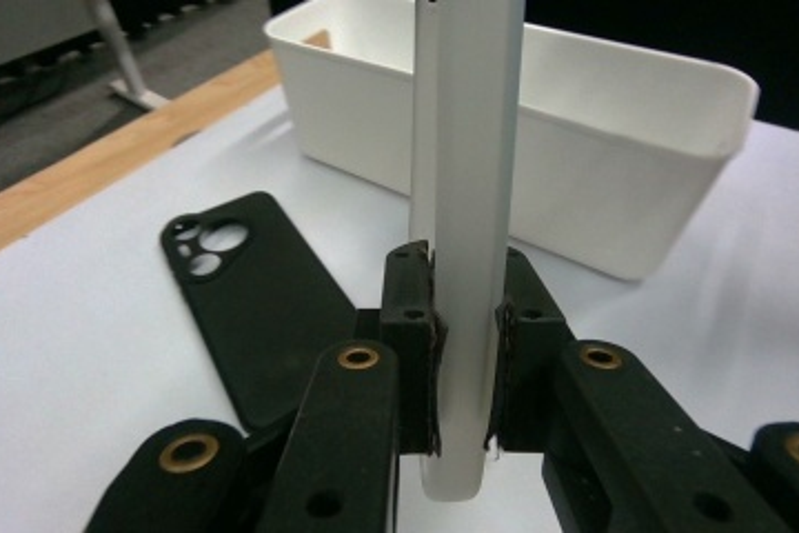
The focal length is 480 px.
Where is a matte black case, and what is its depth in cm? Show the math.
Position in the image: (258, 300)
Edge pixels: (200, 335), (331, 275)
Size in pixels = sqrt((331 - 200)^2 + (335 - 275)^2) = 144 px
Actual size: about 7.7 cm
Depth = focal length * actual size / size in pixels = 480 * 7.7 / 144 = 25.7 cm
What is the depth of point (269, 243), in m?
0.297
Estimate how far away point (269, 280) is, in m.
0.277
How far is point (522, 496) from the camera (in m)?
0.207
